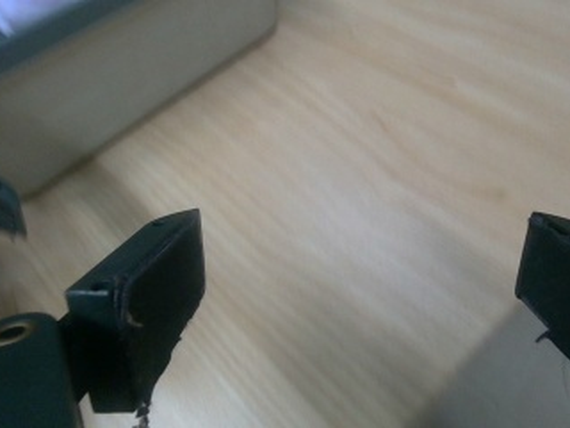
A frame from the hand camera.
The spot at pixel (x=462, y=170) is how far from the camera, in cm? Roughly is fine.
22
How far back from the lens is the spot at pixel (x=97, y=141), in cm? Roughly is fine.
27
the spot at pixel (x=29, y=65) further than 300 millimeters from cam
no
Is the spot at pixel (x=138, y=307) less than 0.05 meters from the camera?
no
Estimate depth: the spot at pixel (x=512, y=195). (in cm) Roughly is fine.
20
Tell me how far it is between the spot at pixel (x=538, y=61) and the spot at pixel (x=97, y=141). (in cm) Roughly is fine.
31
